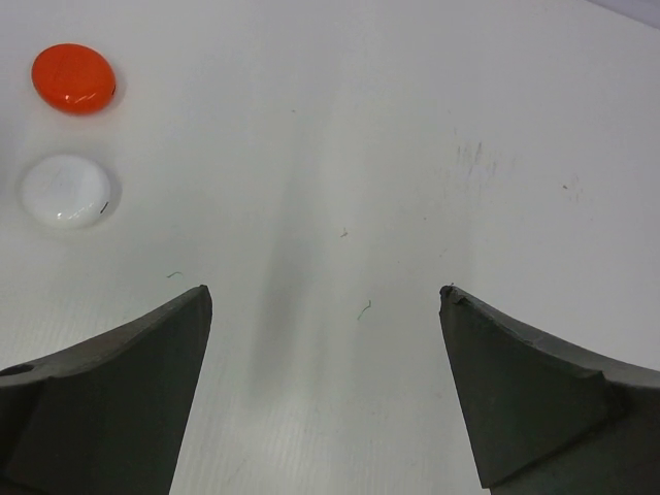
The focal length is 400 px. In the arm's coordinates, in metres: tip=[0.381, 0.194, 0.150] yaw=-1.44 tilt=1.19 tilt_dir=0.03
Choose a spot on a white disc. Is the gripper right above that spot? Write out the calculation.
White disc: at (65, 191)
Where the gripper would land: (278, 328)
Gap right in the image ≈ -0.136 m
Gap up in the image ≈ 0.076 m
Image right, in the arm's axes = (cos(yaw), sin(yaw)) = (cos(-1.44), sin(-1.44)) = (0.130, -0.991)
Image up, in the arm's axes = (-sin(yaw), cos(yaw)) = (0.991, 0.130)
Move = gap right × image right + gap up × image up = -0.136 × (0.130, -0.991) + 0.076 × (0.991, 0.130) = (0.058, 0.145) m
Goal = tip + move = (0.381, 0.194) + (0.058, 0.145) = (0.439, 0.339) m
Distance to move = √(0.058² + 0.145²) = 0.156 m
Lined up (within 0.02 m)? 0.156 ≥ 0.02, so no
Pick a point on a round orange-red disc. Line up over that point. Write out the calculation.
Round orange-red disc: at (74, 79)
Where the gripper would land: (278, 328)
Gap right in the image ≈ -0.144 m
Gap up in the image ≈ 0.155 m
Image right, in the arm's axes = (cos(yaw), sin(yaw)) = (cos(-1.44), sin(-1.44)) = (0.130, -0.991)
Image up, in the arm's axes = (-sin(yaw), cos(yaw)) = (0.991, 0.130)
Move = gap right × image right + gap up × image up = -0.144 × (0.130, -0.991) + 0.155 × (0.991, 0.130) = (0.135, 0.163) m
Goal = tip + move = (0.381, 0.194) + (0.135, 0.163) = (0.516, 0.357) m
Distance to move = √(0.135² + 0.163²) = 0.212 m
Already lined up (within 0.02 m)? 0.212 ≥ 0.02, so no
